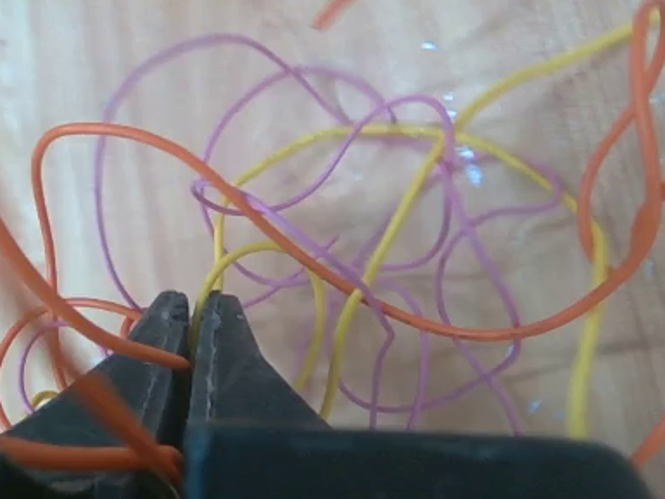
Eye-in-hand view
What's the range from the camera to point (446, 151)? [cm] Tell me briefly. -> Relative to the camera, point (446, 151) sits at a depth of 16.0 cm.
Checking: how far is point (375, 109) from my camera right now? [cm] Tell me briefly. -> Point (375, 109) appears at a camera distance of 16.6 cm.
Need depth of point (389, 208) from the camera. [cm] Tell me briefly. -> In this image, the depth of point (389, 208) is roughly 16.5 cm.
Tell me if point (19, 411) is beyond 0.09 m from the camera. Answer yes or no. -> yes
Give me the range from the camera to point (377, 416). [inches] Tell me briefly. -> In this image, the depth of point (377, 416) is roughly 6.6 in.
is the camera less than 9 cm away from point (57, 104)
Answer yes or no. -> no
